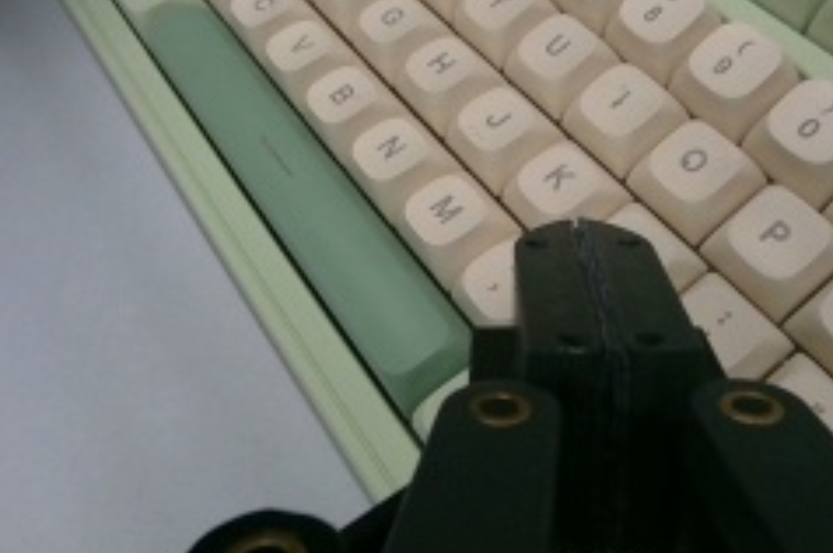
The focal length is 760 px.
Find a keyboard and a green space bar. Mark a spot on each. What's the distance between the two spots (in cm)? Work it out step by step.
Keyboard: pixel (456, 29), depth ≈ 16.5 cm
Green space bar: pixel (404, 330), depth ≈ 12.9 cm
Difference in the image plane ≈ 6.1 cm
Depth difference = 16.5 − 12.9 = 3.6 cm
Straight-line distance = √(difference in the image plane² + depth difference²) = √(6.1² + 3.6²) = 7.1 cm
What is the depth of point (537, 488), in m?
0.060
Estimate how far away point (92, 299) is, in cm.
17.8
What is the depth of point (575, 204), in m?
0.133
